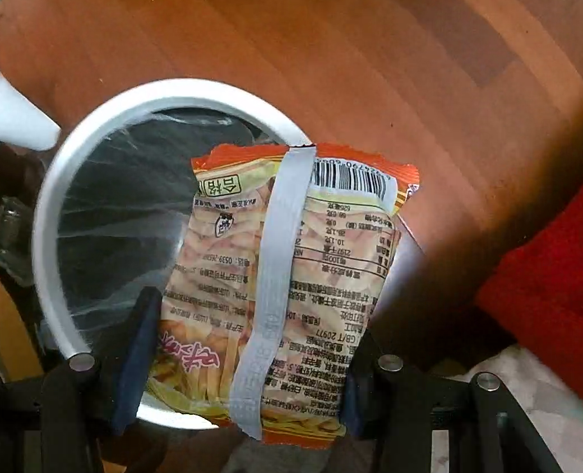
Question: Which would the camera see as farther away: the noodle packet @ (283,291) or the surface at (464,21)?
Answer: surface at (464,21)

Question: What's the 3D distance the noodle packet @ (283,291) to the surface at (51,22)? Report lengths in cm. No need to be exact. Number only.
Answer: 84

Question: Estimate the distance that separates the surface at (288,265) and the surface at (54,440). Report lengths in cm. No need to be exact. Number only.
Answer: 7

